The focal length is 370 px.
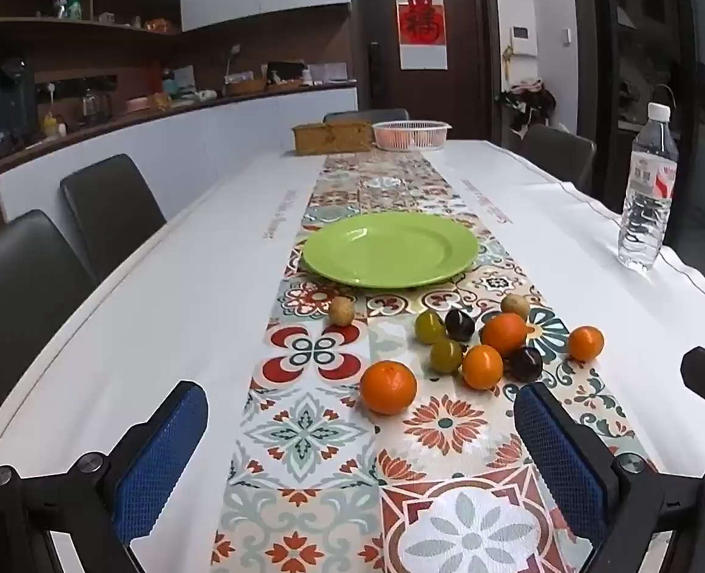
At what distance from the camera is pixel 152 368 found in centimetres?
31.4

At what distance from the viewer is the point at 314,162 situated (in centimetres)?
105.8

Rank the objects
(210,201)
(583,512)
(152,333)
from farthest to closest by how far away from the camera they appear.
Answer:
(210,201) → (152,333) → (583,512)

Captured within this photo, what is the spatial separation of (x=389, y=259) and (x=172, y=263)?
0.324m

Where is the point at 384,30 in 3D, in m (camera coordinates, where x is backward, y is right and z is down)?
(-2.089, 0.209, -1.726)

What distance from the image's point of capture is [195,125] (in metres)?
1.755

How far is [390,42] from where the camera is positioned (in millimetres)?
2131

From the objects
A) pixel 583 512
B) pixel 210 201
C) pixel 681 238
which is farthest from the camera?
pixel 681 238

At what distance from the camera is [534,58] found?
77.38 inches

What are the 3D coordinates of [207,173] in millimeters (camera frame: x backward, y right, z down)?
(-1930, -818, -634)

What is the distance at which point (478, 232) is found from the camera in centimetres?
52.8

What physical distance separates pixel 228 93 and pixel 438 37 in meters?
1.455

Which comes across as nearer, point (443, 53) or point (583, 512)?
point (583, 512)

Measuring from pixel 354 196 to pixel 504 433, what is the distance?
1.884ft

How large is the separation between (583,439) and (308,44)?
2.477 m

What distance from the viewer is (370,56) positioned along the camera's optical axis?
2.185m

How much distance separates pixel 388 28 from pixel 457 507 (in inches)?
105.20

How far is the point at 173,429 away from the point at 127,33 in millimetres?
2153

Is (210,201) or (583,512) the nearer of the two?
(583,512)

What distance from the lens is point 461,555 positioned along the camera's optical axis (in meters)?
0.158

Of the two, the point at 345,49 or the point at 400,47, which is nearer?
the point at 345,49

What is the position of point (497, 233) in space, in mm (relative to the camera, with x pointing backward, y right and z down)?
(-518, 214, -78)

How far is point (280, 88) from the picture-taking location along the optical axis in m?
1.947
